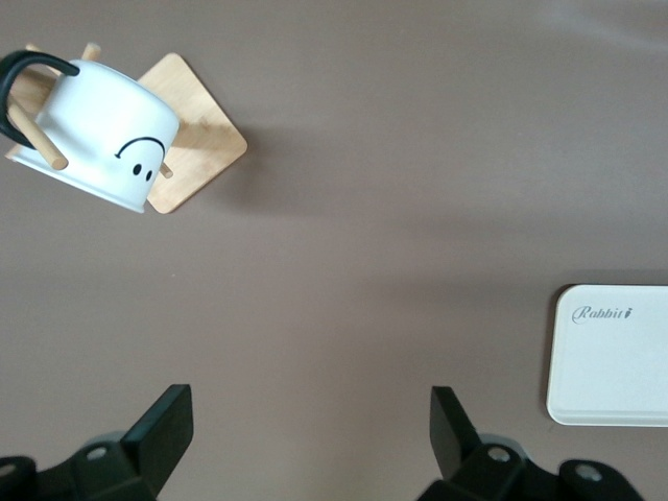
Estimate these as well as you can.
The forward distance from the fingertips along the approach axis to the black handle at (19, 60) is one hundred sixteen millimetres.
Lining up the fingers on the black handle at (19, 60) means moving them one hundred ninety-nine millimetres to the left and one hundred eighty-one millimetres up.
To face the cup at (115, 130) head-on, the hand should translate one hundred fifty millimetres to the left and one hundred forty millimetres up.
